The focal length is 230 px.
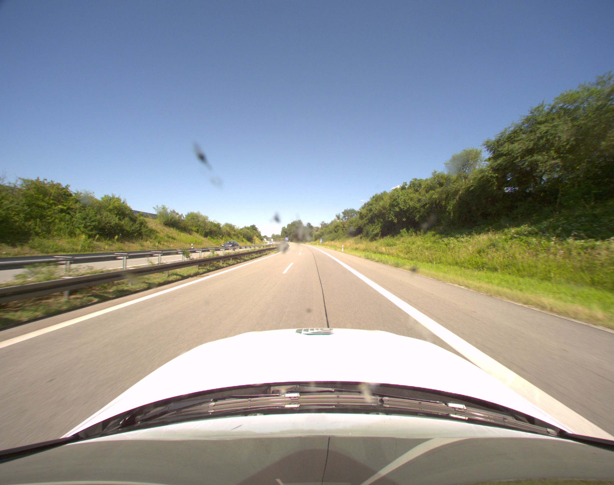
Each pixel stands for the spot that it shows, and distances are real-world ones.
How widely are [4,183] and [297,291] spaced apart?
28.7m

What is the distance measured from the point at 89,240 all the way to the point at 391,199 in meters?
37.5

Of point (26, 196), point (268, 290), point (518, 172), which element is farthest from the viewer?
point (26, 196)

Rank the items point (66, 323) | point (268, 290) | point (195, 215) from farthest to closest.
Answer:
1. point (195, 215)
2. point (268, 290)
3. point (66, 323)

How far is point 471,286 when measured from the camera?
7.54 metres

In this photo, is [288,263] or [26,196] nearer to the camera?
[288,263]

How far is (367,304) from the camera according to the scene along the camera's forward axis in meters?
5.58

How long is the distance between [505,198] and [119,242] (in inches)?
1567

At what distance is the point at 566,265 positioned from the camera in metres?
8.52

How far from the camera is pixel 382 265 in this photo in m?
14.5

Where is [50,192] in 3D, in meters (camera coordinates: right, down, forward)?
(-26.44, -4.87, 23.25)

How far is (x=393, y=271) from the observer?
37.4 feet

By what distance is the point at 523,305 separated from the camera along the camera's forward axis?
518cm

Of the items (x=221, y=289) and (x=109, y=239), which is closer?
(x=221, y=289)

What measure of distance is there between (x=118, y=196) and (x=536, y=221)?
46.6 meters

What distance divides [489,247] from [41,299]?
18.2 metres

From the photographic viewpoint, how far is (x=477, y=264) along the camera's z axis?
12645 millimetres

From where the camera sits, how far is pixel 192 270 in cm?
1178

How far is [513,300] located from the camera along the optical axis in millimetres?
5862

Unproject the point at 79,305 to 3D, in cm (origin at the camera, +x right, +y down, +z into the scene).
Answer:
(-592, 161, 587)

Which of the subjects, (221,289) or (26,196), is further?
(26,196)

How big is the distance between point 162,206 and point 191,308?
4674 cm

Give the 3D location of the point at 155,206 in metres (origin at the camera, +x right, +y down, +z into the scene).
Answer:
(-29.32, -6.38, 43.36)
